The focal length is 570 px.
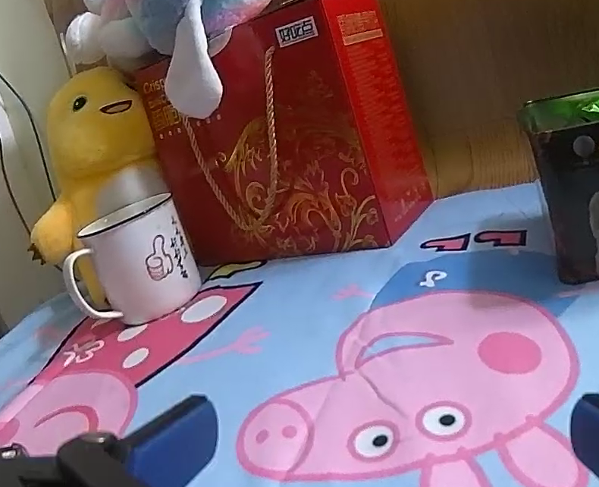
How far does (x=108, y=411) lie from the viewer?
32.7cm

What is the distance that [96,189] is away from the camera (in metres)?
0.498

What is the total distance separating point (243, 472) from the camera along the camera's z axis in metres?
0.233

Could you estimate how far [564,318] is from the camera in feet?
0.812

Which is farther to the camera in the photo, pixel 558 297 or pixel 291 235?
pixel 291 235

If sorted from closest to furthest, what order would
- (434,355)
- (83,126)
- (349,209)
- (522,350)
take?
(522,350), (434,355), (349,209), (83,126)

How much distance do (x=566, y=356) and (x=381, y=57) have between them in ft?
0.989

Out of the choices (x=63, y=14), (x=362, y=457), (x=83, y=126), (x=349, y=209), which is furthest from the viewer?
(x=63, y=14)

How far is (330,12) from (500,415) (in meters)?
0.296

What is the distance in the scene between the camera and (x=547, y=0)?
1.358ft

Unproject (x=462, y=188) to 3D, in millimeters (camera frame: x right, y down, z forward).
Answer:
(151, -52, 510)

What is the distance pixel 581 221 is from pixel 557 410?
0.359 ft

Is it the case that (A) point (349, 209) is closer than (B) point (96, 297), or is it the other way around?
(A) point (349, 209)

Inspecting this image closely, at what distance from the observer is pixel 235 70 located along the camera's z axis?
1.414 feet

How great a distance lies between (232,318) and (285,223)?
0.109m

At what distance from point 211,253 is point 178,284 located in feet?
0.268

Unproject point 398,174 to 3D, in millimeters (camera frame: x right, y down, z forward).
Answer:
(78, -56, 445)

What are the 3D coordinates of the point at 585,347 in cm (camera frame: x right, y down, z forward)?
(12.5, 4.6, 22.2)

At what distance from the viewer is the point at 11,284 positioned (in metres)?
0.693

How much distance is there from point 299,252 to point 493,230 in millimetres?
168

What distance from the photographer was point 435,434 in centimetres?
21.2

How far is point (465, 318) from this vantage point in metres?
0.283

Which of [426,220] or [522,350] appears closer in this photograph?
[522,350]
